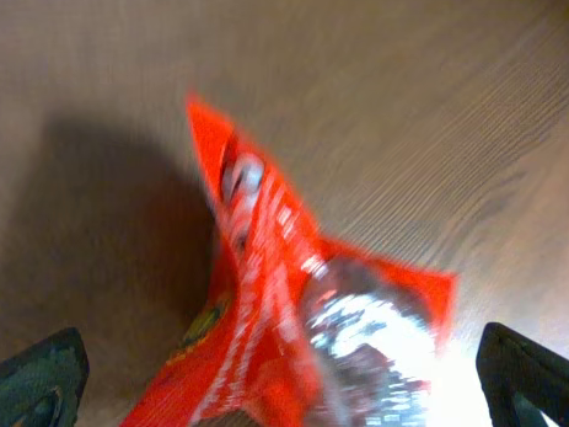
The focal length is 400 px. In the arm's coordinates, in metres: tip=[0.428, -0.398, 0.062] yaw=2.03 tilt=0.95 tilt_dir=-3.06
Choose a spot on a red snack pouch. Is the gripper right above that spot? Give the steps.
Red snack pouch: pixel (315, 340)
Where the gripper would land: (250, 351)
Gap right in the picture ~ 0.030 m
Gap up in the picture ~ 0.005 m
Picture right, in the arm's axes = (cos(yaw), sin(yaw)) = (cos(2.03), sin(2.03)) = (-0.443, 0.896)
Picture up, in the arm's axes = (-sin(yaw), cos(yaw)) = (-0.896, -0.443)
Move = gap right * picture right + gap up * picture up = 0.030 * (-0.443, 0.896) + 0.005 * (-0.896, -0.443) = (-0.018, 0.025) m
New position = tip + move = (0.428, -0.398) + (-0.018, 0.025) = (0.410, -0.373) m
Distance to move = sqrt((-0.018)**2 + 0.025**2) = 0.031 m
Lined up (within 0.02 m)? 0.031 >= 0.02, so no
